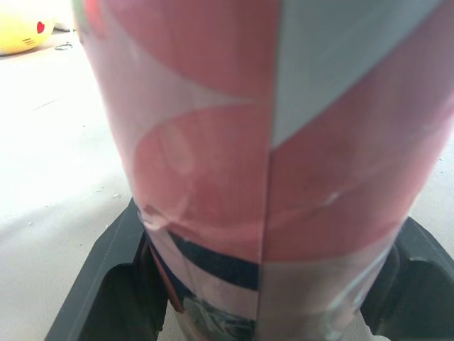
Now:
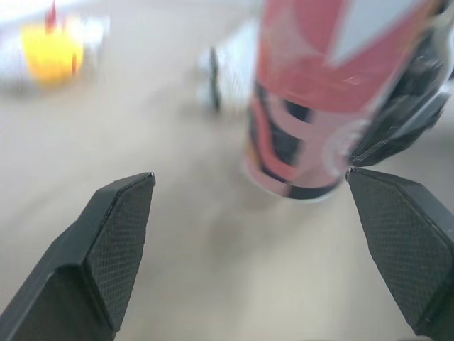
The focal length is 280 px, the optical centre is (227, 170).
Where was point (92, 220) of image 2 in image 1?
on the gripper
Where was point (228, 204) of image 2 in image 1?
hidden
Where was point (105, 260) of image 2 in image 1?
on the gripper
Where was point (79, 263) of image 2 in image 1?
on the gripper
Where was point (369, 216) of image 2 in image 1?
on the gripper
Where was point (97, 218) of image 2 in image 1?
on the gripper
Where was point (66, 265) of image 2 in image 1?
on the gripper
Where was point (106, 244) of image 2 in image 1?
on the gripper
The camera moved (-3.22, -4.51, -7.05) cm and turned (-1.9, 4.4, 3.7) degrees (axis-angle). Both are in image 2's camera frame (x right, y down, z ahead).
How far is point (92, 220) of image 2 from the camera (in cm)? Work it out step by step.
Match in image 1: it moves with the camera, so can't triangulate
Depth by eye ≈ 6.5 cm
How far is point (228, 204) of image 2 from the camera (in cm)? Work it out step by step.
Match in image 1: hidden, so can't triangulate
Depth by eye ≈ 20.4 cm
